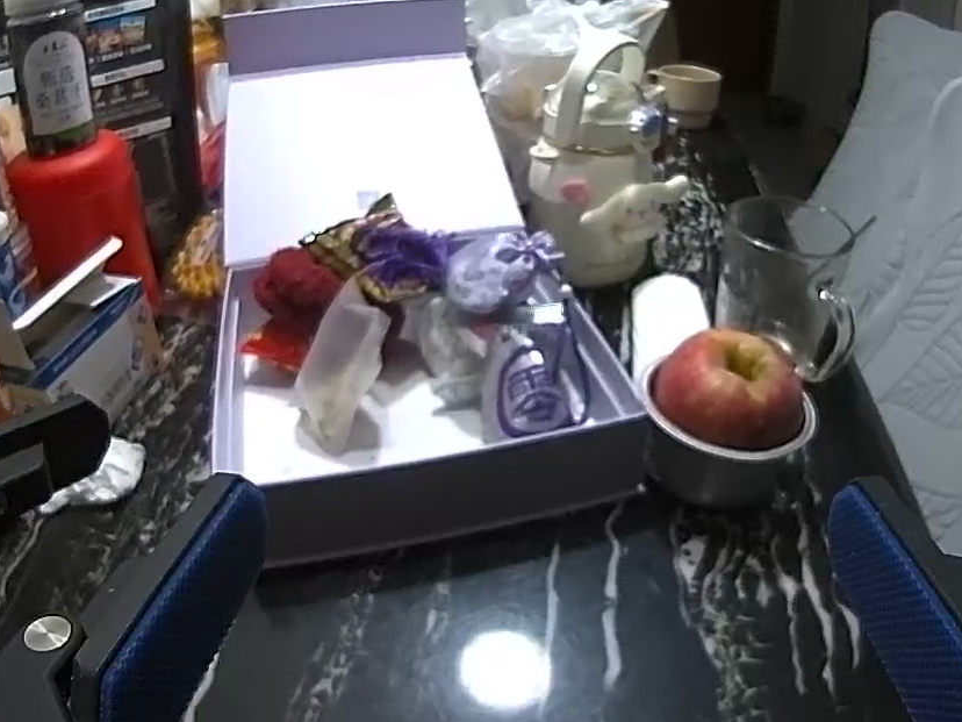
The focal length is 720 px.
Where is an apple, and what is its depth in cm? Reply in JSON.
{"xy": [727, 388], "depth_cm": 34.0}
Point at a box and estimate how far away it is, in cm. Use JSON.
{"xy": [353, 105], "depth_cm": 58.7}
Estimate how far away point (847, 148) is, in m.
1.019
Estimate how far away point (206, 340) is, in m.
0.495
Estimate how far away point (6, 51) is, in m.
0.437
